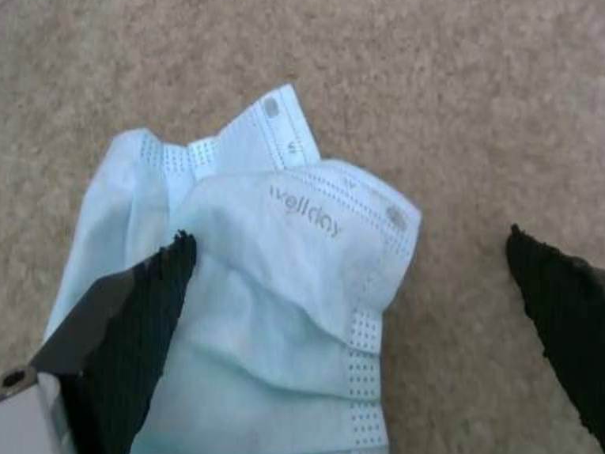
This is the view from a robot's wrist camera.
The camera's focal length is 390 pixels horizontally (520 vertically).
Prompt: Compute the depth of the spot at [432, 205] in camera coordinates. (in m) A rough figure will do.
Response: Estimated at 0.12 m.

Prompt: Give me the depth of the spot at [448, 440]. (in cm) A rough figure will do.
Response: Looks like 10 cm.

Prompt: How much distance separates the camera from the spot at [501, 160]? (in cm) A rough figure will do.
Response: 12 cm from the camera.

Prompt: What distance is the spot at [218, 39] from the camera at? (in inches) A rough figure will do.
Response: Around 6 in.

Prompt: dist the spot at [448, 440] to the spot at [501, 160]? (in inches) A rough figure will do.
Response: Around 3 in, point to point.

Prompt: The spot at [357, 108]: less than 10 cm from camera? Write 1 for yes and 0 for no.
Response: 0

